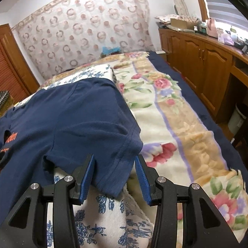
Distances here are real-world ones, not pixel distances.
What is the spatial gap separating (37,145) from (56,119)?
53 millimetres

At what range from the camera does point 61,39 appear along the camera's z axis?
1.384 meters

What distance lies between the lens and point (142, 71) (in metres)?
0.803

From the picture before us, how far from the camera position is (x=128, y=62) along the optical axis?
98.4 centimetres

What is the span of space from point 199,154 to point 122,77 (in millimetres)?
687

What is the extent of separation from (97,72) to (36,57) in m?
2.240

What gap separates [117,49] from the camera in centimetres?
159.8

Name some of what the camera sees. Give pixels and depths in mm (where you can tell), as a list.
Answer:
- pale bin (238,118)
- white cloth (102,219): 76 mm
- shirt (79,114): 168 mm
- rose-patterned blanket (175,114): 482 mm

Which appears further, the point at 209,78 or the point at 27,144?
the point at 209,78

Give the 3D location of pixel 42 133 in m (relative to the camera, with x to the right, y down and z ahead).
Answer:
(-0.129, 0.015, 0.156)

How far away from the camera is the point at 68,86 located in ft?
0.782

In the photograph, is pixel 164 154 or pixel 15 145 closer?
pixel 15 145

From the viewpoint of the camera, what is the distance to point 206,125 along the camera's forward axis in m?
0.411

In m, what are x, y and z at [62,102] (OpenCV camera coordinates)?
(-0.120, -0.043, 0.206)

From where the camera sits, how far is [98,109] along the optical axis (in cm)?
16.5

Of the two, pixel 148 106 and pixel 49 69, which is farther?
pixel 49 69

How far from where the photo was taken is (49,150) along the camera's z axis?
130 millimetres

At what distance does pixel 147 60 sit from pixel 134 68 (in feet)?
0.734
